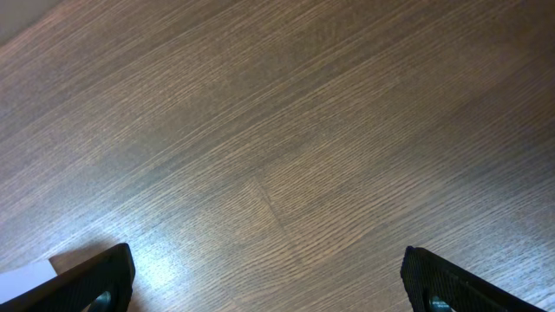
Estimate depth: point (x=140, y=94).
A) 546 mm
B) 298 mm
B) 298 mm
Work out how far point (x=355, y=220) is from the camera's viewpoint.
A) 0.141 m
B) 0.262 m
B) 0.262 m
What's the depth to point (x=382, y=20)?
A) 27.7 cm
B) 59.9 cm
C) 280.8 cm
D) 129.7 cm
A) 27.7 cm
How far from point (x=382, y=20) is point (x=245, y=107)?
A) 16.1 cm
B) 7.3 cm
A) 16.1 cm
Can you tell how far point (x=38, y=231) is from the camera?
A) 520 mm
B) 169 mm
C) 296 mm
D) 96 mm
C) 296 mm
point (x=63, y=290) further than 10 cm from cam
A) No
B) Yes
A) No
